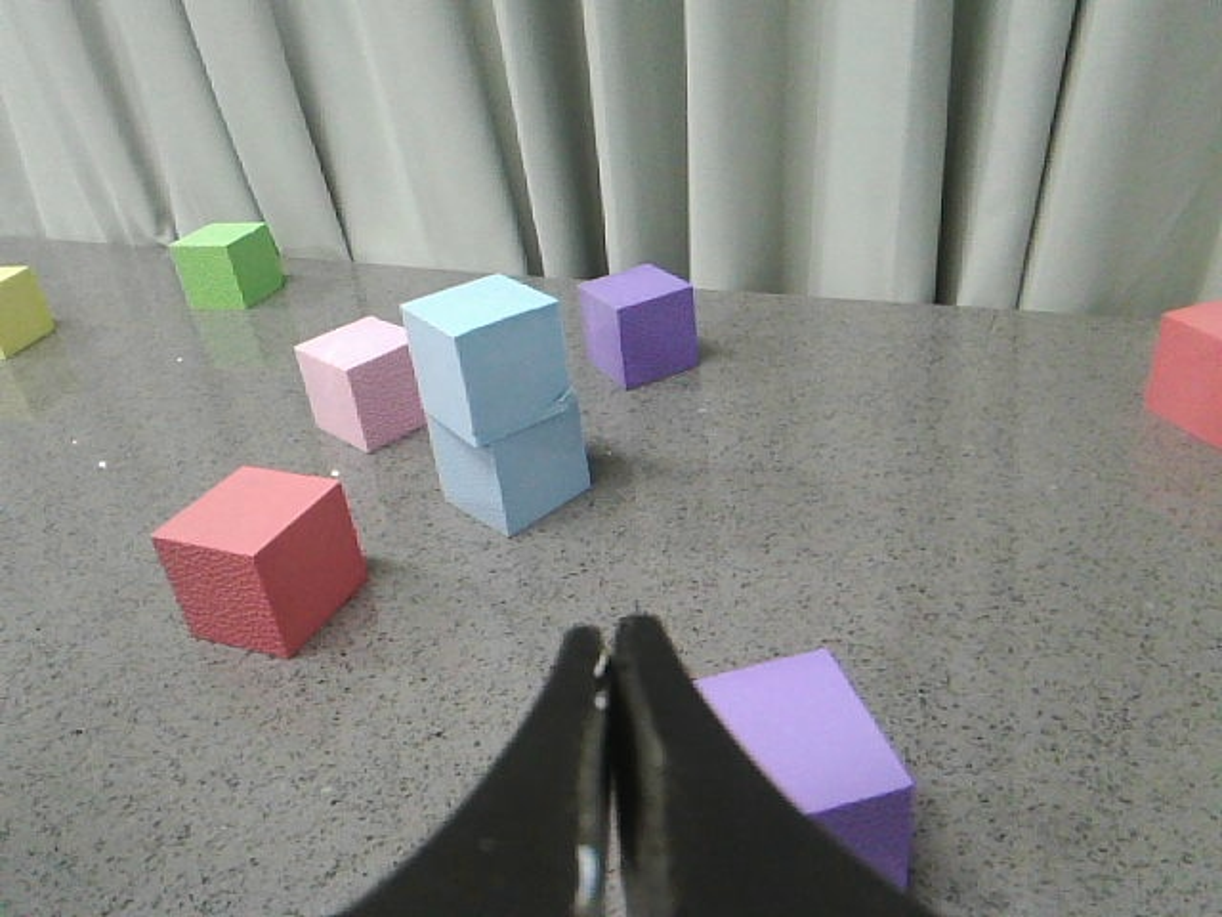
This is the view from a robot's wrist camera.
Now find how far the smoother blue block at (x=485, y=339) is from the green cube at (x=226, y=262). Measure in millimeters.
475 mm or so.
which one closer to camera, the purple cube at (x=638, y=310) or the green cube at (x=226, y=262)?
The purple cube, it seems.
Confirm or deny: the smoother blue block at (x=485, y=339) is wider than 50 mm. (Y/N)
Y
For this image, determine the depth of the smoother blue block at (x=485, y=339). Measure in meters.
The depth is 0.449 m.
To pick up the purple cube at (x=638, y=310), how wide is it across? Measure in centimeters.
Somewhere near 7.9 cm.
